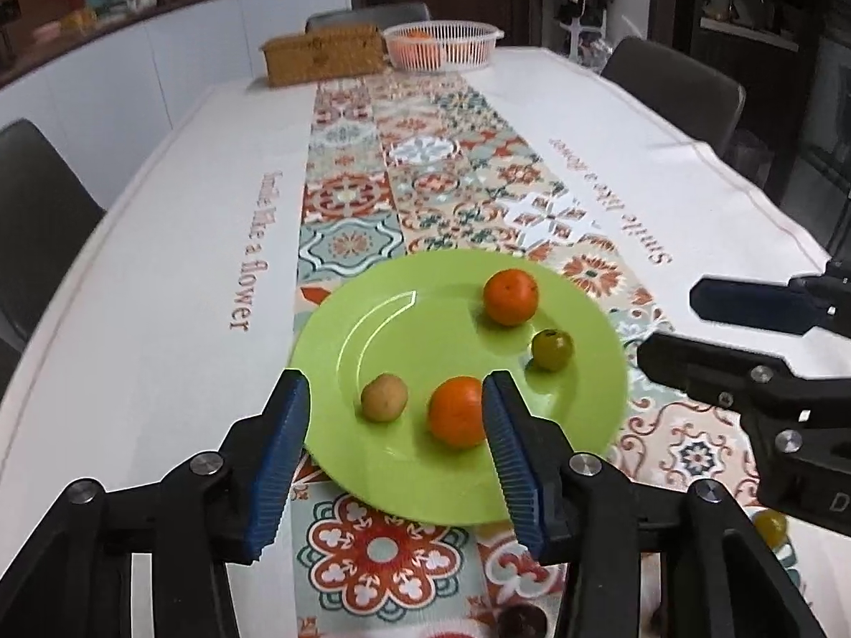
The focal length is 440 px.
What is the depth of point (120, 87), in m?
1.26
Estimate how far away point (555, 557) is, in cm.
6.5
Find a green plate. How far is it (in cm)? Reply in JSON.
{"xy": [401, 327], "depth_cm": 31.8}
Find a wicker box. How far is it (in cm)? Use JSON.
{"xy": [323, 54], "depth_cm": 84.8}
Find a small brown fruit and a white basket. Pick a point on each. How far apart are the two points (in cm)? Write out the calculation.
Small brown fruit: at (384, 397), depth ≈ 24.9 cm
White basket: at (444, 44), depth ≈ 80.6 cm
Offset in the image plane ≈ 53.8 cm
Depth offset = 80.6 − 24.9 = 55.7 cm
Distance = √(offset in the image plane² + depth offset²) = √(53.8² + 55.7²) = 77.4 cm
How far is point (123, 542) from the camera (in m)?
0.06
